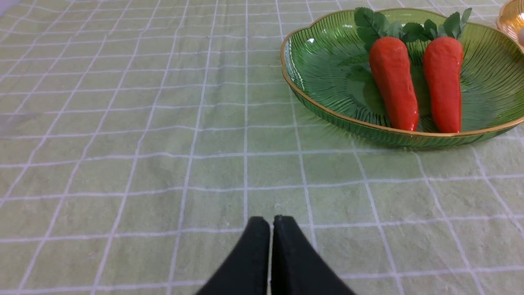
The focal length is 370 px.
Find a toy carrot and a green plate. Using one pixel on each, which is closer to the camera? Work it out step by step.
Toy carrot: at (443, 57), depth ≈ 37.2 cm
Green plate: at (326, 73), depth ≈ 41.5 cm
Comparison: 37.2 < 41.5
Closer: toy carrot
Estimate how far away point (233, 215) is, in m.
0.27
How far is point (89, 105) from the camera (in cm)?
39.0
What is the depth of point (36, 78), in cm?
43.3
